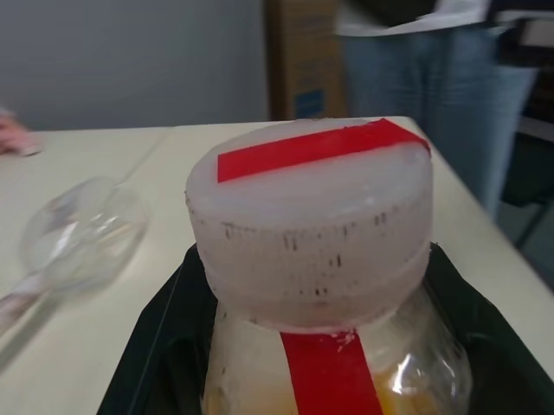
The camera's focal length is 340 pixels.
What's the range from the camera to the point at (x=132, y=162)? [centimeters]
49.7
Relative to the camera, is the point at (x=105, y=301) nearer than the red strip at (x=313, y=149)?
no
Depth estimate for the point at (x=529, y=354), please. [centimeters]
6.0
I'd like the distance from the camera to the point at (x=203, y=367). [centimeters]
6.5
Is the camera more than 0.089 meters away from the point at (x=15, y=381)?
yes
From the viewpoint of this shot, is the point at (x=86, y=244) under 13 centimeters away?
no
